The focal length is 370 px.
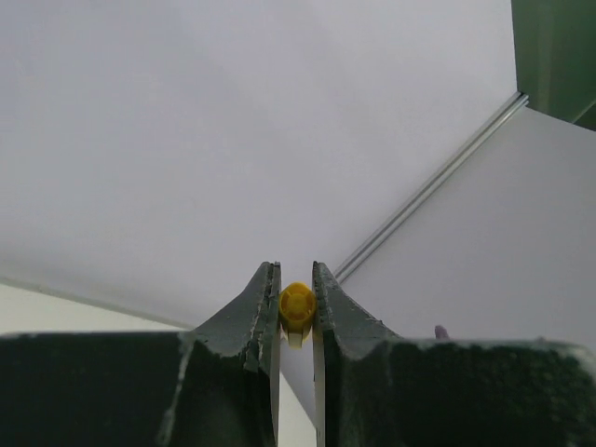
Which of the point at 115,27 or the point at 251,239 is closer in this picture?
the point at 115,27

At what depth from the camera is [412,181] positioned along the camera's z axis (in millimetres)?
928

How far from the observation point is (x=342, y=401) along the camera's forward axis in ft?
0.18

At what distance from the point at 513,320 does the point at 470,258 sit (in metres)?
0.16

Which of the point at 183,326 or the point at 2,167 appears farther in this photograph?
the point at 183,326

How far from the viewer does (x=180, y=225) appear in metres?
0.61

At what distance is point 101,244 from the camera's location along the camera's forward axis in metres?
0.55

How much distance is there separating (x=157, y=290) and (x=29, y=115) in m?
0.36

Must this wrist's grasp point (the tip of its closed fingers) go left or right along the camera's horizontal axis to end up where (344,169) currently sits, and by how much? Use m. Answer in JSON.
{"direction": "right", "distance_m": 0.095}

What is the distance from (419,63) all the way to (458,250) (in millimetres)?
431

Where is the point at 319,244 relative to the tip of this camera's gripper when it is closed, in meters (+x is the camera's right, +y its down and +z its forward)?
(0.051, 0.023, 0.718)

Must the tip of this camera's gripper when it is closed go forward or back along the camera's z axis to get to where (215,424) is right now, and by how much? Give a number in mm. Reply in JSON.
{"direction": "back", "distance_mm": 102}

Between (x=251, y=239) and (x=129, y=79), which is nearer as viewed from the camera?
(x=129, y=79)

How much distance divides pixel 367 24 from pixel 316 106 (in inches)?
5.89

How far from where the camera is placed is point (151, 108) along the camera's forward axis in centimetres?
47.8

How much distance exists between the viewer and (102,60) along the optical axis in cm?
41.7

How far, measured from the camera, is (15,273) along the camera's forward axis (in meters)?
0.50

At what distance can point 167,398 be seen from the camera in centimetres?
3.2

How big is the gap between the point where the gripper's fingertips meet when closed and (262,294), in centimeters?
4.6

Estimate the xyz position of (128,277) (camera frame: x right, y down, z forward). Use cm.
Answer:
(-28.8, 8.4, 61.5)

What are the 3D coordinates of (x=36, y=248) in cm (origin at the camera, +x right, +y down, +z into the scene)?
(-36.3, 2.9, 50.0)

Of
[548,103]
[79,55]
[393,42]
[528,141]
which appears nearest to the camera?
[79,55]

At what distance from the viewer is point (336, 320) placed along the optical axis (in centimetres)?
8.6

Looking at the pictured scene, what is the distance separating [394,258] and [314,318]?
0.86m

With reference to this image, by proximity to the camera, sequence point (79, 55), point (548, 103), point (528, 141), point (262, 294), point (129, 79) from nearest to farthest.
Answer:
1. point (262, 294)
2. point (79, 55)
3. point (129, 79)
4. point (528, 141)
5. point (548, 103)

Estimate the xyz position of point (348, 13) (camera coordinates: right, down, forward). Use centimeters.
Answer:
(7.6, -32.5, 55.1)

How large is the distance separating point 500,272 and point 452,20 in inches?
20.67
